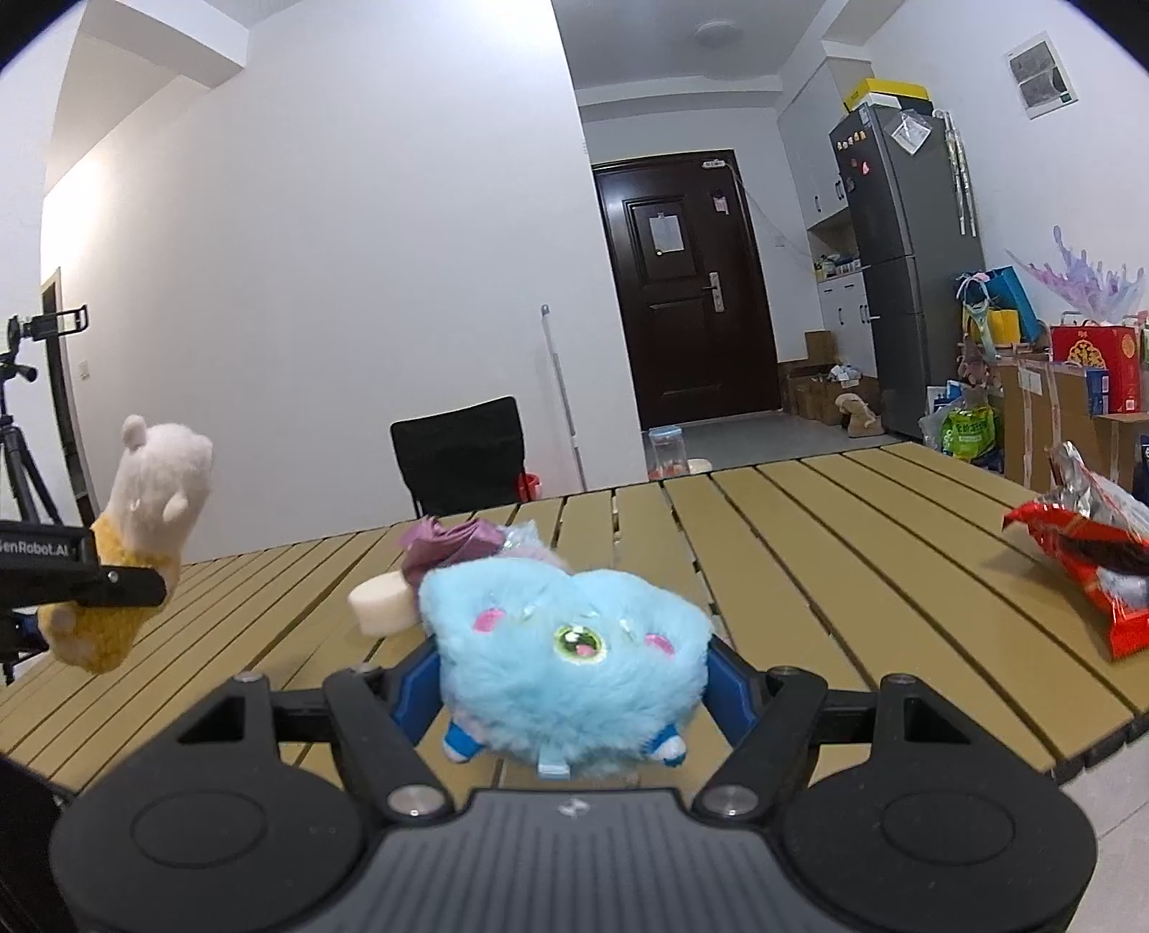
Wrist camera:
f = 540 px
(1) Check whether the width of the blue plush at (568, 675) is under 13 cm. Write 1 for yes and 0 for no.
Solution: 1
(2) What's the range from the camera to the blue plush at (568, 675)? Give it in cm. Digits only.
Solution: 10.8
